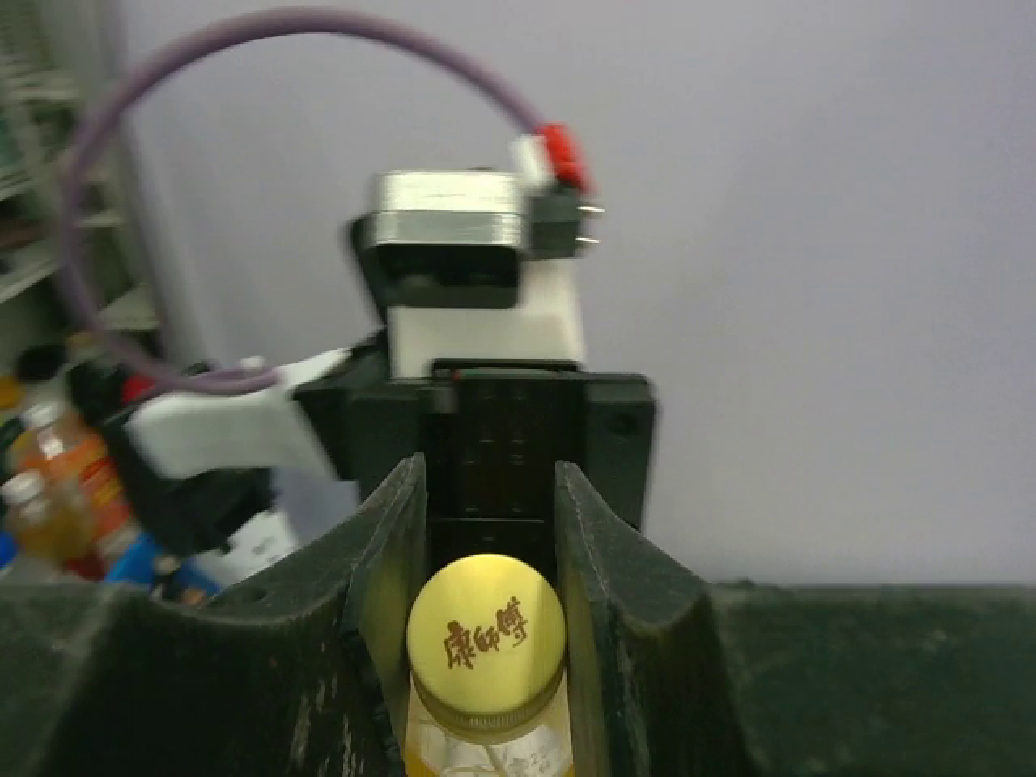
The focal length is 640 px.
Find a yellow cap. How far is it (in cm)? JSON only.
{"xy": [488, 619], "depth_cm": 10.9}
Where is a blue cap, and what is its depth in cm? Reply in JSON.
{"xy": [8, 549], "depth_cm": 59.7}
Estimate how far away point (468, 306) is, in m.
0.187
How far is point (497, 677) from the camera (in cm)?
10.5
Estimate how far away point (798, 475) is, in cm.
74.8
